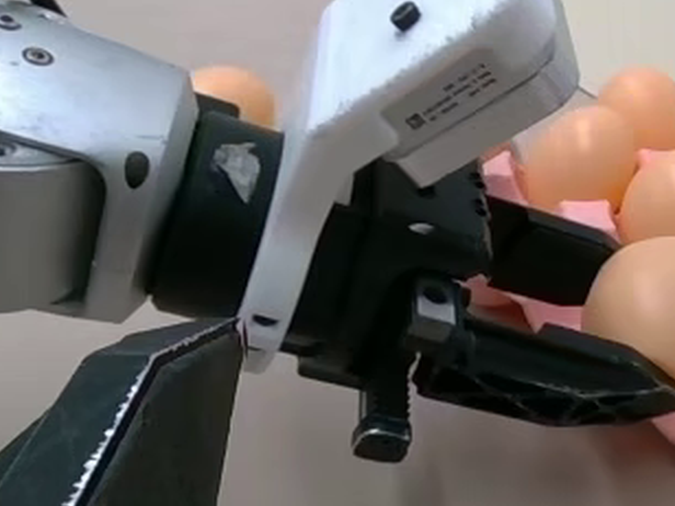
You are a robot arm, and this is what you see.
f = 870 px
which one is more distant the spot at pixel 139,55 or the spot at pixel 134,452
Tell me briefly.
Looks like the spot at pixel 139,55.

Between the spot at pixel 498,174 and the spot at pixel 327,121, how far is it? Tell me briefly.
About 16.5 centimeters apart.

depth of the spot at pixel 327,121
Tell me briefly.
15.9 centimeters, roughly.

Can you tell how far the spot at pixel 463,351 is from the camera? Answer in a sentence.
It's about 19.6 centimeters away.

